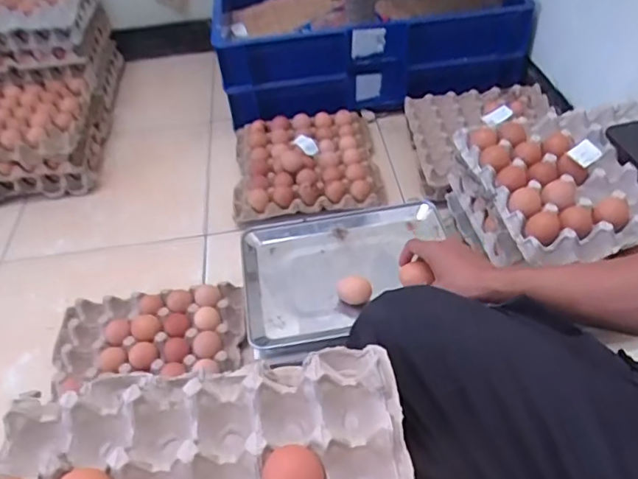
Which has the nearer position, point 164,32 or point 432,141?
point 432,141

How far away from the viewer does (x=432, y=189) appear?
1.030 metres

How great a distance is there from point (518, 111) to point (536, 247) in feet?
1.818

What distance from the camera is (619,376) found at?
0.429 m

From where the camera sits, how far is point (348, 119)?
1.166m

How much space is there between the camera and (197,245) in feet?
3.370

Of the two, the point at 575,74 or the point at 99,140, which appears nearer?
the point at 575,74

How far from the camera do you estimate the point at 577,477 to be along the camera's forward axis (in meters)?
0.401

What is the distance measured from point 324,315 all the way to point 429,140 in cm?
48.8

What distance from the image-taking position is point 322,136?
1.167m

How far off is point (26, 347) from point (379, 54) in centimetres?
89.2

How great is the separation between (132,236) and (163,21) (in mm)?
763

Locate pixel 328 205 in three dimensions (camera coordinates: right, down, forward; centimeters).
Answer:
(1.8, -6.5, 101.9)

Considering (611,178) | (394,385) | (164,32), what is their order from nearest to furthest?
1. (394,385)
2. (611,178)
3. (164,32)

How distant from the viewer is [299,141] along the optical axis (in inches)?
43.59

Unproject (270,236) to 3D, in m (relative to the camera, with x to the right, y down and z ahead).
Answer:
(-0.080, -0.005, 0.866)

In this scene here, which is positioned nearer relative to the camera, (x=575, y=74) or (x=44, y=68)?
(x=575, y=74)

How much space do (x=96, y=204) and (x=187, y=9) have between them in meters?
0.701

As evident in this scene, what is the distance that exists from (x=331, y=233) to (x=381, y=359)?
0.467 m

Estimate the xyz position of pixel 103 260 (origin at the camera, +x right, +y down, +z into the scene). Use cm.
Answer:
(-42.2, 4.1, 103.5)

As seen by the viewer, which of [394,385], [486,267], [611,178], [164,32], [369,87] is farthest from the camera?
[164,32]

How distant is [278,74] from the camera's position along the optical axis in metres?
1.126

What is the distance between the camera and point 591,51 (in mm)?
1116
